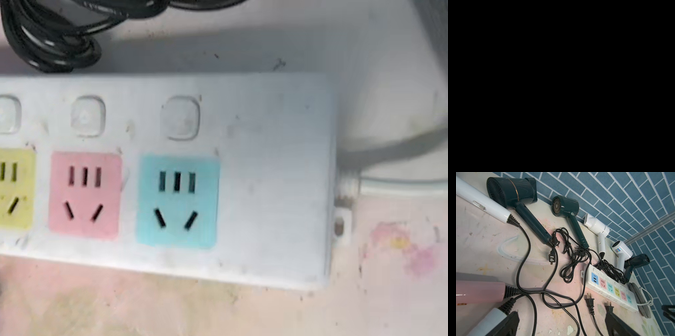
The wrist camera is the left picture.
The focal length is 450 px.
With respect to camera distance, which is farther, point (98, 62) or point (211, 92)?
point (98, 62)

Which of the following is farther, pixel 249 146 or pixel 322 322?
pixel 322 322

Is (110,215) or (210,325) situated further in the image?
(210,325)

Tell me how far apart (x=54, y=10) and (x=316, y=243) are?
171 mm

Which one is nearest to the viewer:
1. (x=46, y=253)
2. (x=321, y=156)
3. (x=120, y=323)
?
(x=321, y=156)

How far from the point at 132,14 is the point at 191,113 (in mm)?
52

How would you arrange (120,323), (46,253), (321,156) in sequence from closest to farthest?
(321,156) → (46,253) → (120,323)

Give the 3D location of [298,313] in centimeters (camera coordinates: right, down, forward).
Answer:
(3.2, 6.0, 20.3)

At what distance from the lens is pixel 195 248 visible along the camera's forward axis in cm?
18.0

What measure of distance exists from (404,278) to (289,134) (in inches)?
3.04

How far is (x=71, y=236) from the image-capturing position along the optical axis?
191 mm

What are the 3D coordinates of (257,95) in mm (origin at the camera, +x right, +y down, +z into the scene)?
(12, -26, 177)

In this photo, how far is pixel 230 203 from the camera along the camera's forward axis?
178mm

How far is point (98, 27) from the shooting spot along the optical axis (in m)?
0.207

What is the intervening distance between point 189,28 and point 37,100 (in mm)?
79

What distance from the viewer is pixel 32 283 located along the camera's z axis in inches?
8.99

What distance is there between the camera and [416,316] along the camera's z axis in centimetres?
19.5

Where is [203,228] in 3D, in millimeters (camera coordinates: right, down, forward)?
(-9, 23, 180)

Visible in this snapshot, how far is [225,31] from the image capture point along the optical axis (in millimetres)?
214

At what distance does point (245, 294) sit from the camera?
0.682ft

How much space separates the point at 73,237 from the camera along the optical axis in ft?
0.625

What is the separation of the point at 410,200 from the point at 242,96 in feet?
0.268

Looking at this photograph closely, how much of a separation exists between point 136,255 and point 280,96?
84mm
